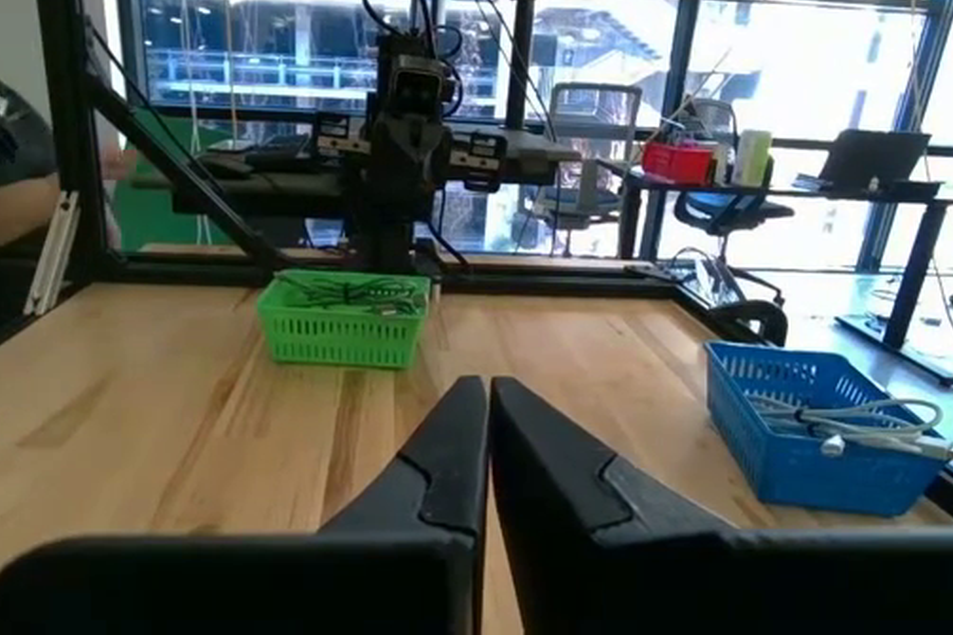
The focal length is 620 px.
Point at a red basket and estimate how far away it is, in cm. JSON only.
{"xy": [679, 163], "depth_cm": 228.0}
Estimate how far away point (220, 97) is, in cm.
341.8
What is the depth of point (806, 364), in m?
0.50
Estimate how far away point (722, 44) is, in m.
3.55
